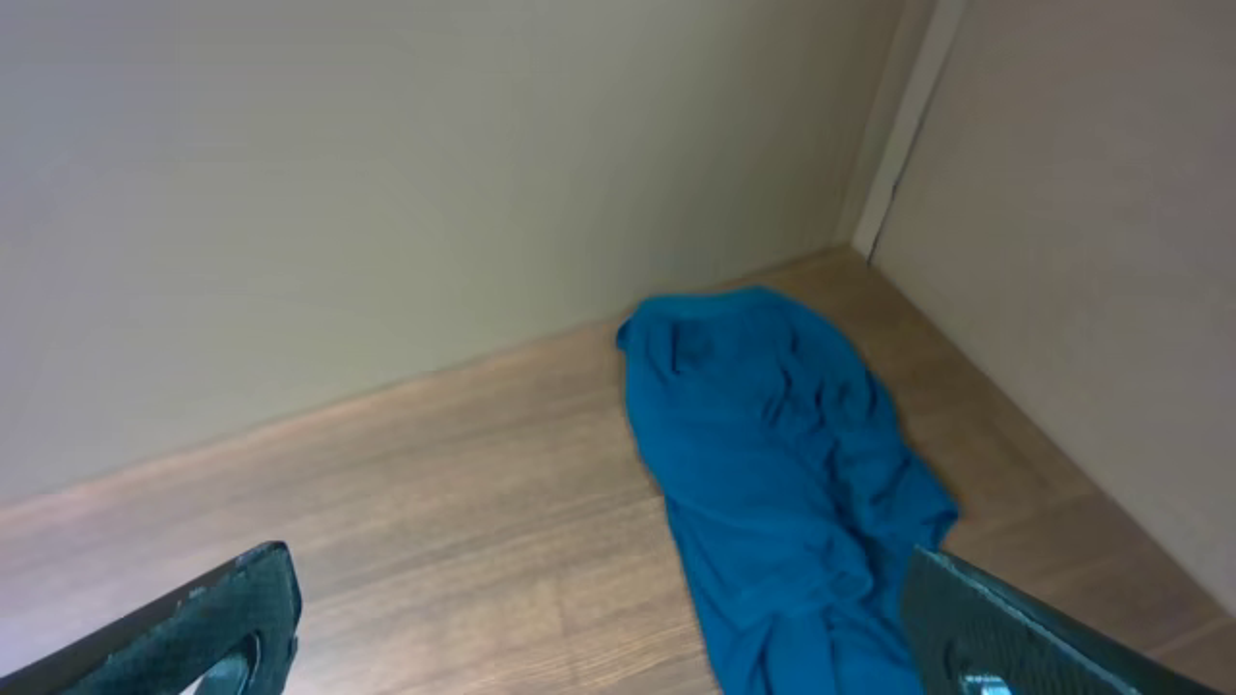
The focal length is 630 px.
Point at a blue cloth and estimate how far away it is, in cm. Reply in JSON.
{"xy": [804, 499], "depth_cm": 53.9}
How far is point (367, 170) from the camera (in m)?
0.532
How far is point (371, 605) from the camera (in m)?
0.547
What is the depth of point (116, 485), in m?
0.661
